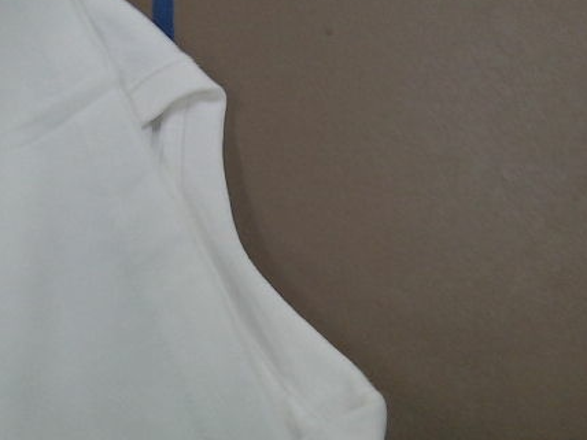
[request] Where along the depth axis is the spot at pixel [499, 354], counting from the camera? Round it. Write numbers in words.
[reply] twenty centimetres
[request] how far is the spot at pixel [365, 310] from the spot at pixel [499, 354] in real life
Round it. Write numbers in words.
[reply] five centimetres
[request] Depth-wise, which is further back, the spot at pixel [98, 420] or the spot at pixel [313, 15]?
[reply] the spot at pixel [313, 15]
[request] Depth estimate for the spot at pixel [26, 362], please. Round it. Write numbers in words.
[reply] twenty-two centimetres
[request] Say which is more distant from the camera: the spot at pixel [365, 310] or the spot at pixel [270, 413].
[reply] the spot at pixel [365, 310]
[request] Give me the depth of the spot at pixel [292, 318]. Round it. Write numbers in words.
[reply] twenty centimetres
